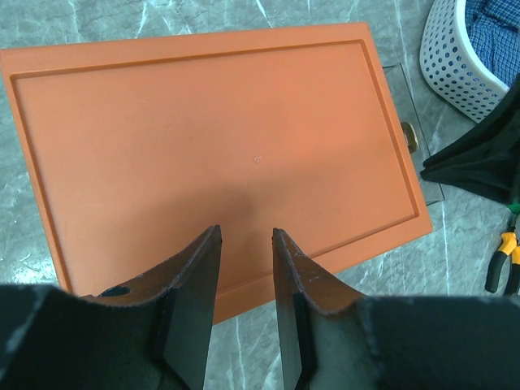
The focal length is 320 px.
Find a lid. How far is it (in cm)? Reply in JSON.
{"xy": [158, 140], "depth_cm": 17.3}
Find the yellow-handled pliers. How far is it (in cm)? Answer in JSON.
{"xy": [509, 248], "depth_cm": 45.0}
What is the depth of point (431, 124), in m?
0.447
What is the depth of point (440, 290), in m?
0.413
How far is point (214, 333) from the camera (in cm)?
31.1
